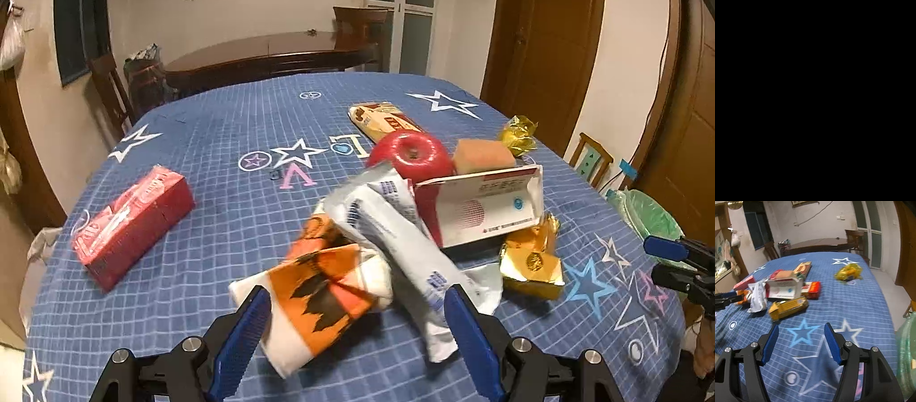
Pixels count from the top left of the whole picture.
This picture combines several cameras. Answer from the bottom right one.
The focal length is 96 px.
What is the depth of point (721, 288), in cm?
117.2
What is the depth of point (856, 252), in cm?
164.4
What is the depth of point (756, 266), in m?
1.59
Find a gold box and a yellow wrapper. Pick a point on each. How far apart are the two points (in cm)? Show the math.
Gold box: at (789, 308), depth ≈ 22.0 cm
Yellow wrapper: at (849, 272), depth ≈ 28.1 cm
Gap in the image plane ≈ 21.9 cm
Depth gap = 28.1 - 22.0 = 6.1 cm
Distance = sqrt(gap in the image plane^2 + depth gap^2) = sqrt(21.9^2 + 6.1^2) = 22.7 cm
